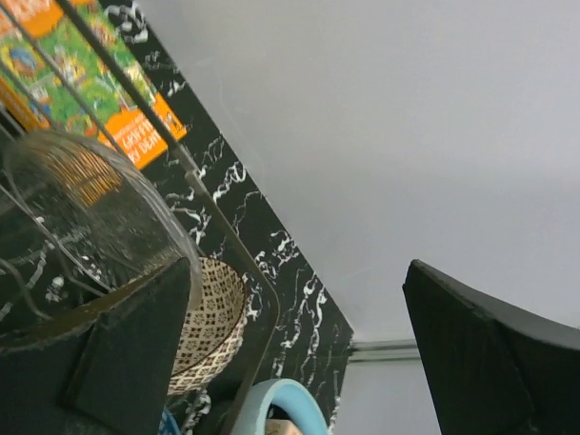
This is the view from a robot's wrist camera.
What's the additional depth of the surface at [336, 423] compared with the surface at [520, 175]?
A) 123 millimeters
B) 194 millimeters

B) 194 millimeters

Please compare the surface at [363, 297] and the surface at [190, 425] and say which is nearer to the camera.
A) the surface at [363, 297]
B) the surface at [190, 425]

B) the surface at [190, 425]

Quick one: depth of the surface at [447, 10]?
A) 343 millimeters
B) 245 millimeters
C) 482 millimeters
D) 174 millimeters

A) 343 millimeters

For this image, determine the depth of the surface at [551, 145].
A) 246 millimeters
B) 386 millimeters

B) 386 millimeters

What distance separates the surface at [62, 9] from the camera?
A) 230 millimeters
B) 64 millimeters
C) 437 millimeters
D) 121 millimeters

A) 230 millimeters

